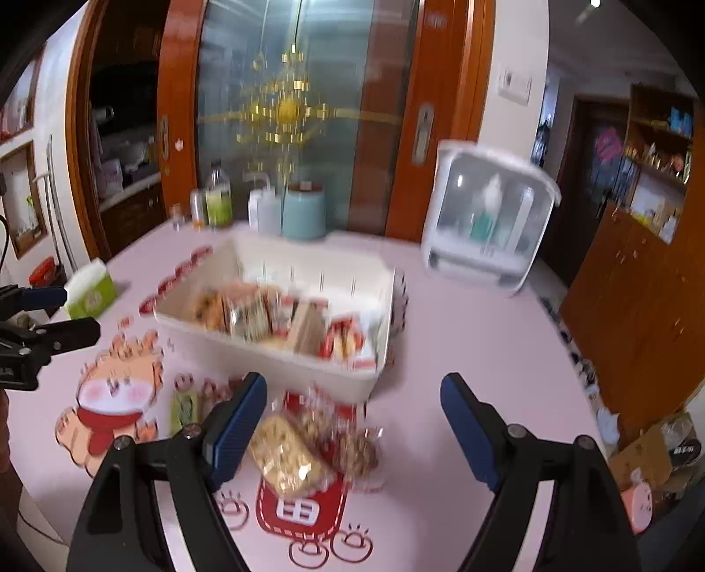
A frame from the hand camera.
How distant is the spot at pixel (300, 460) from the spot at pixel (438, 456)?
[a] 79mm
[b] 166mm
[b] 166mm
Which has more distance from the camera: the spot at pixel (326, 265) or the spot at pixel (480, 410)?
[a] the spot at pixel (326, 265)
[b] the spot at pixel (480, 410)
[a] the spot at pixel (326, 265)
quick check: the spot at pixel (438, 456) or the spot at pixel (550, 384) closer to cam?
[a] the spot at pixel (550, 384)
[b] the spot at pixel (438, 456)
[b] the spot at pixel (438, 456)
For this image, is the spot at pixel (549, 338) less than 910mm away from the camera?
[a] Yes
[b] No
[a] Yes
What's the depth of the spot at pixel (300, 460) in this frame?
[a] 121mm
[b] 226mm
[b] 226mm
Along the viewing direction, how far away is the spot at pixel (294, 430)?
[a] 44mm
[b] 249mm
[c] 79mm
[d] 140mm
[b] 249mm
